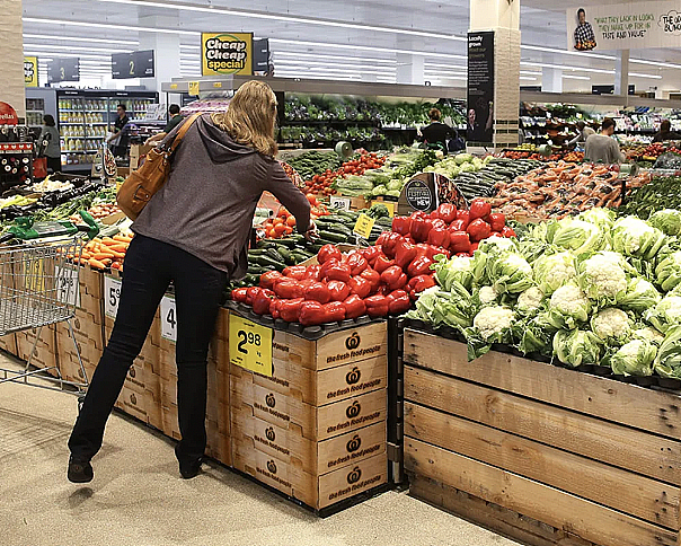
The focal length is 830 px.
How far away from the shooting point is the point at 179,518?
3.34 meters

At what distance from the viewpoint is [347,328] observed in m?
3.35

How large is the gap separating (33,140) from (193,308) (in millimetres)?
5612

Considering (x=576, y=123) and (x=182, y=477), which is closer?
(x=182, y=477)

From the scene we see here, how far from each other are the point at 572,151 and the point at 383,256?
9.61m

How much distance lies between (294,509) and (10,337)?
125 inches

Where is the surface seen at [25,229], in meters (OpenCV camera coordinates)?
(-1.78, -0.25, 4.71)

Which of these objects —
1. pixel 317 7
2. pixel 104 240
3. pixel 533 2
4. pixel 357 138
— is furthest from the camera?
pixel 317 7

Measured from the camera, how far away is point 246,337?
11.7ft

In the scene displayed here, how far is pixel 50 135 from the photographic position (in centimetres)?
1495

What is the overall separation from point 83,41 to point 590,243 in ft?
77.0

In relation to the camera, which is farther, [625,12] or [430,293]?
[625,12]

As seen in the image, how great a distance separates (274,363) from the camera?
343 cm

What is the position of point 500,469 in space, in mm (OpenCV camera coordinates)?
(593, 732, 3100)

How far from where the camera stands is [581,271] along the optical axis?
2963 mm

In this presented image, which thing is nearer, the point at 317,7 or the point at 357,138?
the point at 357,138

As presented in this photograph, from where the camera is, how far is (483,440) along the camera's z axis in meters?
3.14

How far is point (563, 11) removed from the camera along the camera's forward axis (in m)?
17.9

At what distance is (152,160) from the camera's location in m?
3.52

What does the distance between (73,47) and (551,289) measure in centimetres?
2566

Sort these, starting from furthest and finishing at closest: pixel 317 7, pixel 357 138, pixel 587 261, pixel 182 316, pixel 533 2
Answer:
1. pixel 317 7
2. pixel 533 2
3. pixel 357 138
4. pixel 182 316
5. pixel 587 261

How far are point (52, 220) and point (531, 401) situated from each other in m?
3.88

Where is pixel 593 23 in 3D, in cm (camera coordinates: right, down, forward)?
(392, -386, 1290)
